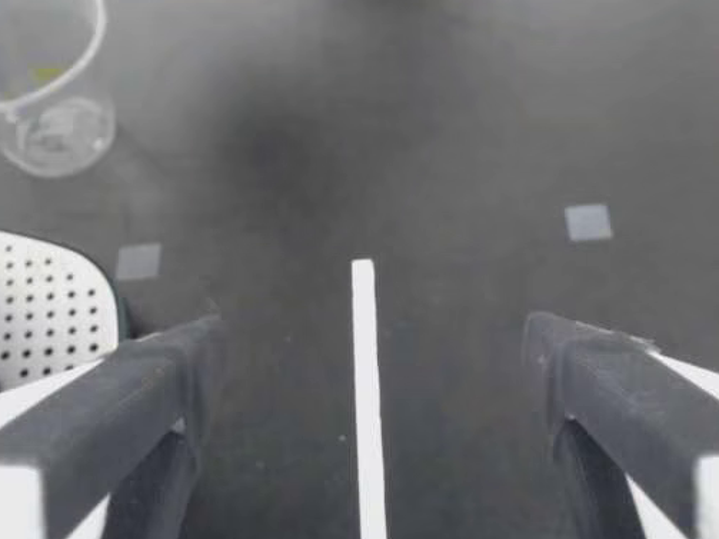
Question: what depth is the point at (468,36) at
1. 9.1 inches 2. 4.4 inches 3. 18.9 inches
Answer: 3.

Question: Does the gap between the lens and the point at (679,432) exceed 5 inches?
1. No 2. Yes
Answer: 1.

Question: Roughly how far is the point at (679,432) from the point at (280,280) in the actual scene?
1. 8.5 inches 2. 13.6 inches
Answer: 2.

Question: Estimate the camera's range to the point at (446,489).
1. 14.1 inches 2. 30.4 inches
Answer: 1.

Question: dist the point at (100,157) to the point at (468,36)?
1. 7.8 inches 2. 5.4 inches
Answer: 1.

